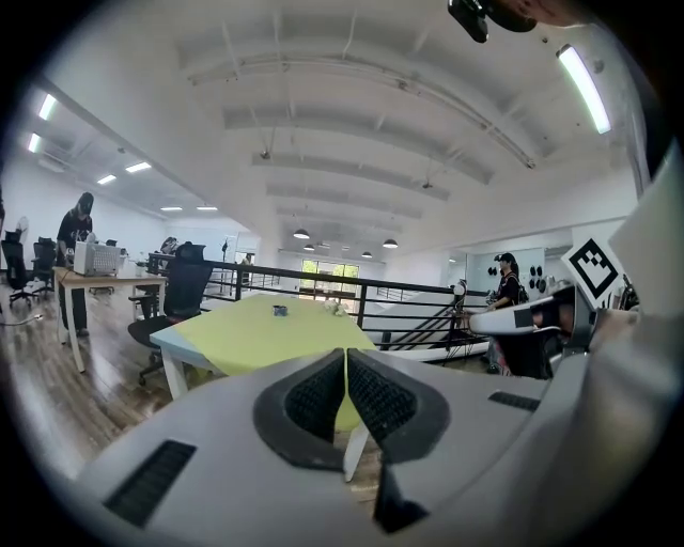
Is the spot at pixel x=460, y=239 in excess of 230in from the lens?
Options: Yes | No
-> No
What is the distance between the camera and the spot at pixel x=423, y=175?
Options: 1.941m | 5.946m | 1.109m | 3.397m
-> 3.397m
